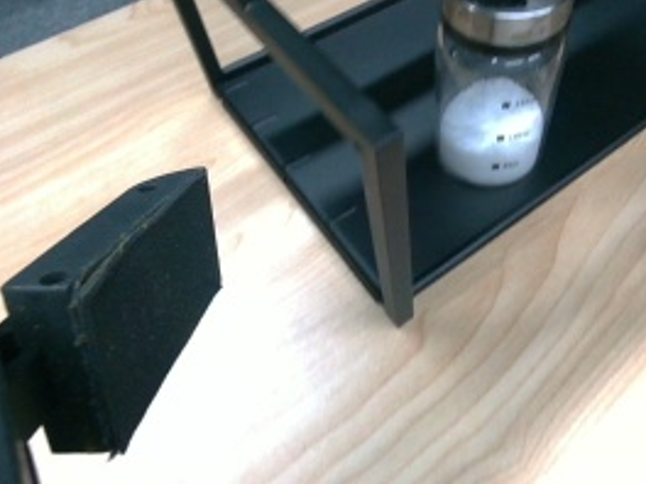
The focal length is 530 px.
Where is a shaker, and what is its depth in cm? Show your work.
Location: (493, 64)
Edge pixels: (435, 53), (561, 74)
Size in the image = √((561 - 435)² + (74 - 53)²) = 128 px
Physical size ≈ 5.5 cm
Depth = focal length × physical size / size in the image = 530 × 5.5 / 128 = 22.8 cm
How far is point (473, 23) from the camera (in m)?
0.208
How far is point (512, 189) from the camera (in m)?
0.262
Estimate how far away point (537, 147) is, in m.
0.255
